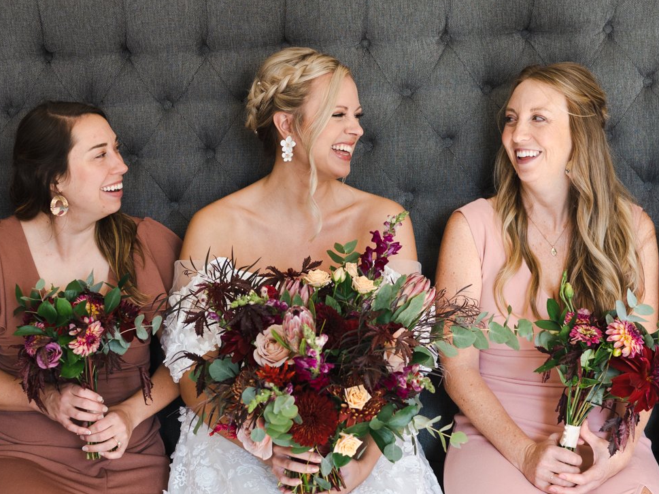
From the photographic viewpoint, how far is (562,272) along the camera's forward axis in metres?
2.71

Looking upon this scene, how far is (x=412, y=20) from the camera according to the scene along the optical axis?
2.98 m

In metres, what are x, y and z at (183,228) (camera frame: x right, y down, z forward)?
(-0.48, -0.06, 3.05)

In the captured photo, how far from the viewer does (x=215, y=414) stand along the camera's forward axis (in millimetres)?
2326

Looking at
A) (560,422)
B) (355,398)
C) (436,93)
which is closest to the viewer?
(355,398)

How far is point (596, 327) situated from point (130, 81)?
5.58 ft

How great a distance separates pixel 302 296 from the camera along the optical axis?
79.6 inches

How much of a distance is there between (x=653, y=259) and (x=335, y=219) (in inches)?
38.2

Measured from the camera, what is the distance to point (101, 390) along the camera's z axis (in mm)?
2681

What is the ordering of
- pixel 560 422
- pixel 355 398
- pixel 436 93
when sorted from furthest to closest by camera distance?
pixel 436 93 → pixel 560 422 → pixel 355 398

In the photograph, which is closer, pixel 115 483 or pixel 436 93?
pixel 115 483

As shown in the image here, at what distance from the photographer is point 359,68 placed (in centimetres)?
301

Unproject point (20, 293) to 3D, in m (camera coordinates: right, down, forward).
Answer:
(-0.87, 0.13, 2.57)

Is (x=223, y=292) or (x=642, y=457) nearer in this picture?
(x=223, y=292)

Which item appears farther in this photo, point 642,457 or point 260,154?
point 260,154

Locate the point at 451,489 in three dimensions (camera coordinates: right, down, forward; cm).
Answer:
(34, 67, 249)

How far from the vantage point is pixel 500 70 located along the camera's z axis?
9.88ft

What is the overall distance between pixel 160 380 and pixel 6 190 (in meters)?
0.87

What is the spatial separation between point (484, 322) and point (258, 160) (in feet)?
3.77

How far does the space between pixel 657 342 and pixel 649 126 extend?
1.00 m

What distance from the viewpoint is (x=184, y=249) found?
282 centimetres

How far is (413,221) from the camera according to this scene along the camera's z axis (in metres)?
3.04

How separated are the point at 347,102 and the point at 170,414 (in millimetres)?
1142
